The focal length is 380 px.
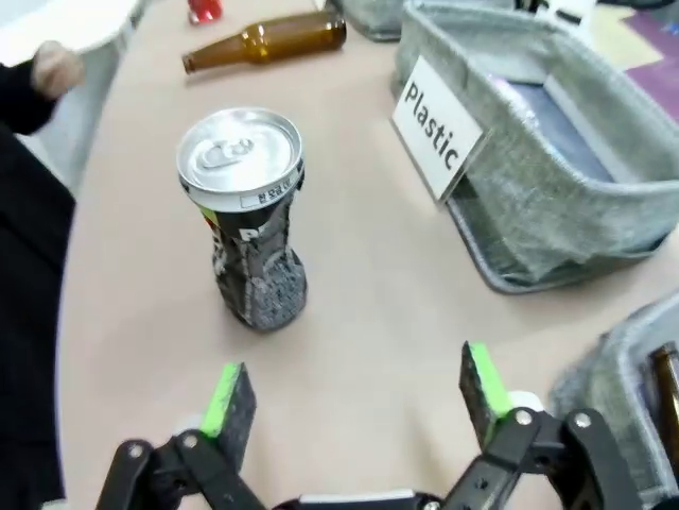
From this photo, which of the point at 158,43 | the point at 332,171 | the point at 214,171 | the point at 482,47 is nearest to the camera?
the point at 214,171

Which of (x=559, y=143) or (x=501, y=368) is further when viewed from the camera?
(x=559, y=143)

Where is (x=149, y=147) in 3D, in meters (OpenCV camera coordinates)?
(-0.193, -0.115, 0.345)

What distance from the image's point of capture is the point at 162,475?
84 millimetres

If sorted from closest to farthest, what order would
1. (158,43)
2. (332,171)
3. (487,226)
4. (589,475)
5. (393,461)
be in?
(589,475), (393,461), (487,226), (332,171), (158,43)

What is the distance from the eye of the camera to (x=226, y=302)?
236mm

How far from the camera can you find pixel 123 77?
42.3 cm

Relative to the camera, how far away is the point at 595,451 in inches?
2.75

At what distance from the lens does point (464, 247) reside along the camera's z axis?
0.932 ft

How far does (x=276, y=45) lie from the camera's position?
1.269 feet

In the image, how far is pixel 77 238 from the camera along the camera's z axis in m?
0.288

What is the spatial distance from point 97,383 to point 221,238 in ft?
0.515

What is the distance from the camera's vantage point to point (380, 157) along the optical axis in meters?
0.332

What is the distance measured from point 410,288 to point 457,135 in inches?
4.67

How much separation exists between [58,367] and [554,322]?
37.1 centimetres

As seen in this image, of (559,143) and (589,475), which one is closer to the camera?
(589,475)

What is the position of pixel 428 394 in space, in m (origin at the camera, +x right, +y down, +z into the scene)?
(0.055, 0.083, 0.226)

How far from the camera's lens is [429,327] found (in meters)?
0.250

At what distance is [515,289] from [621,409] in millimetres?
122

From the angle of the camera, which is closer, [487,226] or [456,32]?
[487,226]

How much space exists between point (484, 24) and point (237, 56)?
281 mm

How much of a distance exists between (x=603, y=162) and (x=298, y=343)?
0.352 metres

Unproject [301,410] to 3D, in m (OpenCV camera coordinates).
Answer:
(-0.023, 0.091, 0.221)
